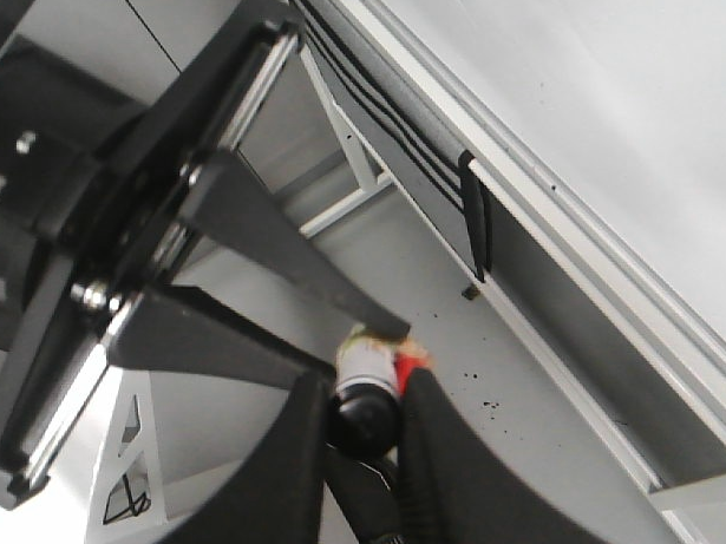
- Is distance camera to the point at 576,236 smaller than 22 inches? (yes/no)
- yes
- What distance is the point at 410,4 from the camera at? Answer in a sentence.
- Measured from the camera, the point at 410,4 is 15.6 inches away.
- how far away is the point at 574,505 from the camera in this shot
Answer in a sentence.
- From where the picture was taken, the point at 574,505 is about 39.8 inches away.
- What's the depth to the point at 361,510? Answer in a sentence.
- The camera's distance to the point at 361,510 comes out to 39.8 inches.
- Depth estimate for the point at 148,207, please. Answer in a sentence.
- The estimated depth of the point at 148,207 from the camera is 6.4 inches.
- how far is it the point at 410,4 to the point at 17,229
Answer in a sentence.
- Taking depth into account, the point at 410,4 and the point at 17,229 are 13.0 inches apart.
